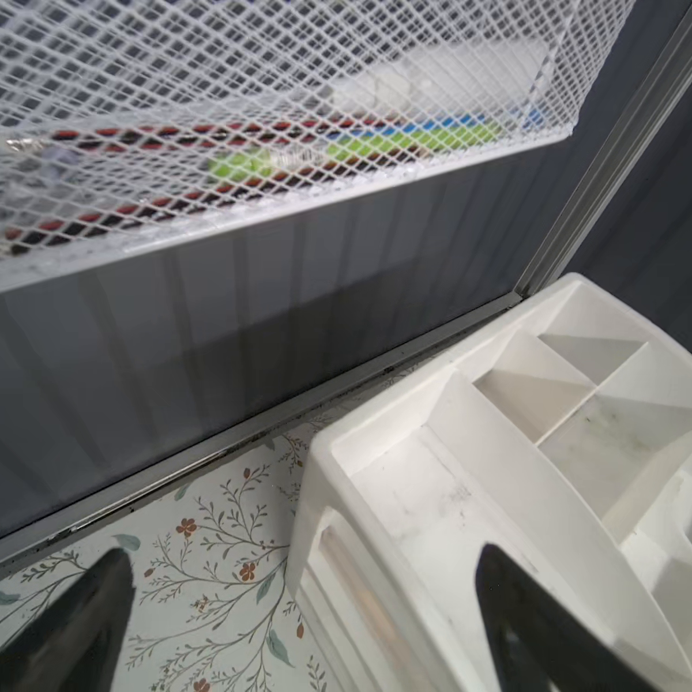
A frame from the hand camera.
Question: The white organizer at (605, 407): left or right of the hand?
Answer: right

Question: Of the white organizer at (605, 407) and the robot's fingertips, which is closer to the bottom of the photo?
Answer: the robot's fingertips

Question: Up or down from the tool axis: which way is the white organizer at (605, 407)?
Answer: down

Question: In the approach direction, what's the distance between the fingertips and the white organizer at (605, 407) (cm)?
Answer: roughly 16.5 cm

